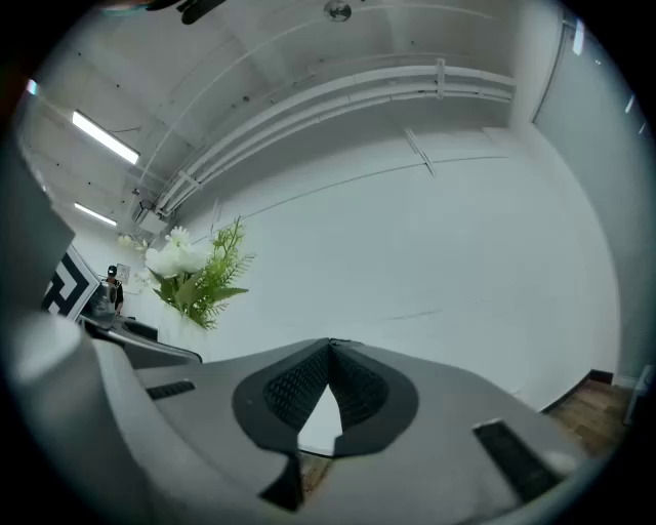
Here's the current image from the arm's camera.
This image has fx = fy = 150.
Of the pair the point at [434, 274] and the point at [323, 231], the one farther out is the point at [323, 231].
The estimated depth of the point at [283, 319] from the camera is one hundred seventeen centimetres.
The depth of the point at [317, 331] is one hundred five centimetres.
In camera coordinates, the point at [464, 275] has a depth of eighty-two centimetres.
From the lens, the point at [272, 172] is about one hundred eighty-nine centimetres away.
